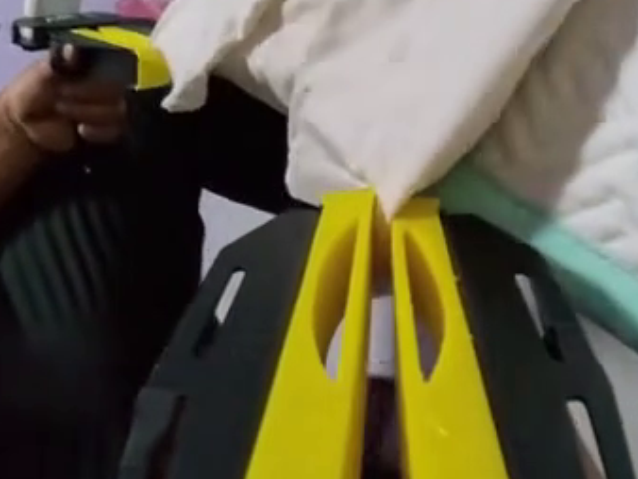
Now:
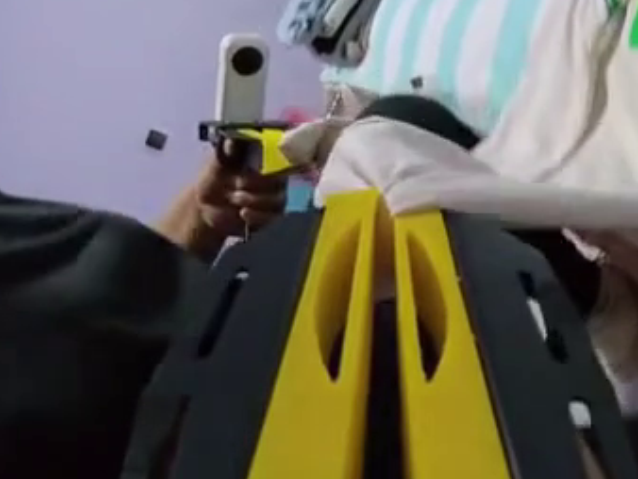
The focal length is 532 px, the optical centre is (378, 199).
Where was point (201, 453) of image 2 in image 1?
on the gripper
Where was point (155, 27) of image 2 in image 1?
out of view
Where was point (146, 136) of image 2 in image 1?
out of view
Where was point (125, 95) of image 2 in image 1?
out of view
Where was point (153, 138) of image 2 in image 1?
out of view
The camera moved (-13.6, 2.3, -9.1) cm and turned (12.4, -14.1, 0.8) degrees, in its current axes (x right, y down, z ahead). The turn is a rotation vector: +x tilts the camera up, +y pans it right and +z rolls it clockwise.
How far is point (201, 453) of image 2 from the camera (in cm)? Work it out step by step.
Match in image 1: it moves with the camera, so can't triangulate
Estimated depth ≈ 6.4 cm
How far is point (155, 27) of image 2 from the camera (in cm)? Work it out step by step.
Match in image 1: out of view, so can't triangulate
Estimated depth ≈ 275.3 cm
